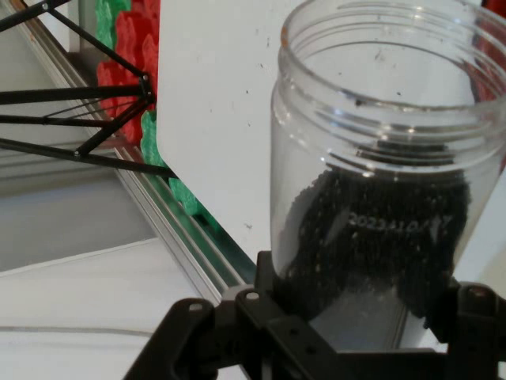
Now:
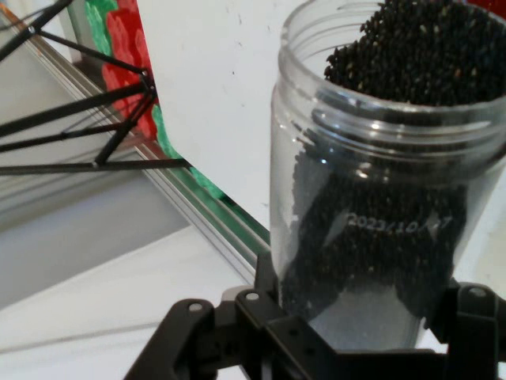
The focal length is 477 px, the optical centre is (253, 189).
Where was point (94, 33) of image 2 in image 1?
[99, 29]
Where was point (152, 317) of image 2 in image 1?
[101, 322]
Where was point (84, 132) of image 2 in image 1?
[67, 122]
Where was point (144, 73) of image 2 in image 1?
[144, 77]
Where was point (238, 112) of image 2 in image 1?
[242, 131]
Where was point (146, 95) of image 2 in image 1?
[141, 99]
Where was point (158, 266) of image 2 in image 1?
[116, 272]
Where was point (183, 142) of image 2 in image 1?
[171, 148]
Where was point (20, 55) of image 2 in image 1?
[9, 37]
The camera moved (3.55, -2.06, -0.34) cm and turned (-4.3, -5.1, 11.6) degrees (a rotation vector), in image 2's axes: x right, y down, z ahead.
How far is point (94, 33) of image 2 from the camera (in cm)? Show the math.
Same point in image 1: (99, 29)
Lens distortion: small
Without the rotation = (99, 29) rotated by (4.3, 5.1, -11.6) degrees = (109, 24)
Shift in x = 109 - 94 = 15 px
Pixels from centre = 109 - 253 = -144 px
Depth = (focal length * move right - pixels from centre * move ahead) / shift = (477 * 3.55 - (-144) * (-0.34)) / 15 = (1693.35 - 48.96) / 15 = 1644.39 / 15 = 109.6 cm
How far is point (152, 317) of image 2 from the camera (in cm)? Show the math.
Same point in image 1: (101, 322)
Lens distortion: small
Without the rotation = (101, 322) rotated by (4.3, 5.1, -11.6) degrees = (174, 304)
Shift in x = 174 - 152 = 22 px
Pixels from centre = 174 - 253 = -79 px
Depth = (focal length * move right - pixels from centre * move ahead) / shift = (477 * 3.55 - (-79) * (-0.34)) / 22 = (1693.35 - 26.86) / 22 = 1666.49 / 22 = 75.7 cm
